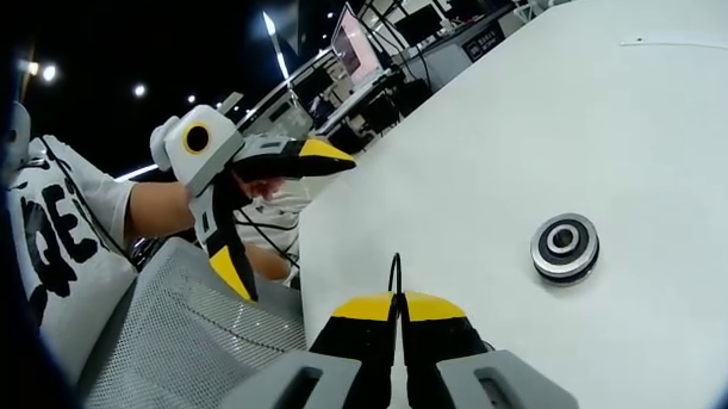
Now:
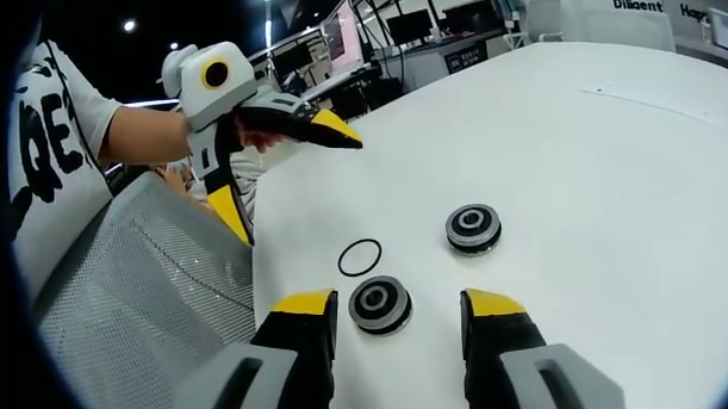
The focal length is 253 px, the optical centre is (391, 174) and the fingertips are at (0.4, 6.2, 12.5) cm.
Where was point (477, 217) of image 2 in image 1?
[570, 235]
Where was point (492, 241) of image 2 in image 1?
[592, 263]
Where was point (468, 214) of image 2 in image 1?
[558, 231]
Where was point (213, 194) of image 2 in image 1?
[215, 257]
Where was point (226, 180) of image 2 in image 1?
[226, 240]
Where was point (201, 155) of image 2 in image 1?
[202, 219]
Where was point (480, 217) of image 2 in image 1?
[574, 235]
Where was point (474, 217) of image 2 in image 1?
[566, 236]
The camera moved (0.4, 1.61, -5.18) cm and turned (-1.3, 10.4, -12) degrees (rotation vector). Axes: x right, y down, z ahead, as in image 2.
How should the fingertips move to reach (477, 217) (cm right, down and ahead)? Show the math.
In image 1: (570, 235)
Lens distortion: too large to triangulate
Depth ≈ 18.3 cm
Right of the camera ≈ 6.5 cm
Down from the camera ≈ 3.3 cm
Offset = (right, down, depth) − fingertips = (6.5, 3.3, 18.3) − (0.4, 6.2, 12.5) = (6.1, -2.9, 5.8) cm
Between the fingers? no
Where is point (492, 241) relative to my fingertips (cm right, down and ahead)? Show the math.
In image 1: (592, 263)
Lens distortion: too large to triangulate
Depth ≈ 16.9 cm
Right of the camera ≈ 7.4 cm
Down from the camera ≈ 4.9 cm
Offset = (right, down, depth) − fingertips = (7.4, 4.9, 16.9) − (0.4, 6.2, 12.5) = (7.0, -1.3, 4.4) cm
Between the fingers? no
